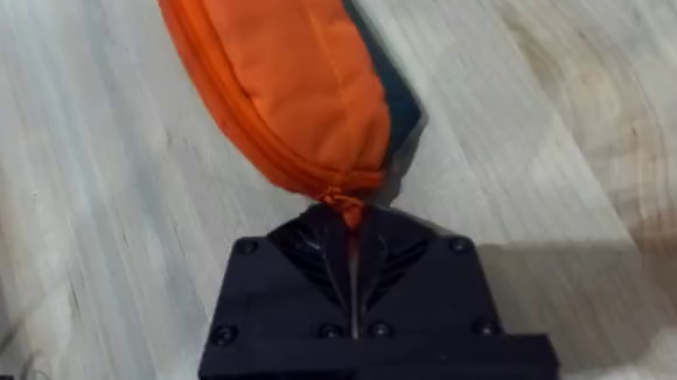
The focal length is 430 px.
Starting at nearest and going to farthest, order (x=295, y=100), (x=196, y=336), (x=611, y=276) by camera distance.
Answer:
1. (x=295, y=100)
2. (x=611, y=276)
3. (x=196, y=336)

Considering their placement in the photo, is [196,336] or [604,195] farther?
[196,336]

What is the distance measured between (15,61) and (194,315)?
27.1 centimetres

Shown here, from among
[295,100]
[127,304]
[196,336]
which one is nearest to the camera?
[295,100]

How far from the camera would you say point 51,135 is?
1.103 feet

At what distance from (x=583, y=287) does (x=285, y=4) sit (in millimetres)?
176

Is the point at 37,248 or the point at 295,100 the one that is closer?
the point at 295,100

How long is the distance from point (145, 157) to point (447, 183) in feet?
0.673

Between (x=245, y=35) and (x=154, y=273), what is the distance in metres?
0.190

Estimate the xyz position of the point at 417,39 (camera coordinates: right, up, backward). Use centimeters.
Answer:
(4.2, 8.0, -22.3)

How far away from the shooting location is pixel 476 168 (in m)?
0.208

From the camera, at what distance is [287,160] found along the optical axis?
0.188m

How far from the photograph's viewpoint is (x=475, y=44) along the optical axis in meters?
0.211

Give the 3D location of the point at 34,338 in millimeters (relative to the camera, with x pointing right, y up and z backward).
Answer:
(-230, -113, -332)

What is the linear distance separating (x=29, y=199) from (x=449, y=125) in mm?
328

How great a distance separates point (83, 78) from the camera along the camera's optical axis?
1.066ft

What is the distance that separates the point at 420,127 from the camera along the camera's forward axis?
0.722 feet

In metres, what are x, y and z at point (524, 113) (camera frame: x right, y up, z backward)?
(0.089, 0.036, -0.200)

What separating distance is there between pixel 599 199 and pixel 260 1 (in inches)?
6.54

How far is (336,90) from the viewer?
173 mm

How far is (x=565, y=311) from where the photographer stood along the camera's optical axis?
0.190m

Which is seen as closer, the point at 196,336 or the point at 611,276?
the point at 611,276

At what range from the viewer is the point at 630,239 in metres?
0.181
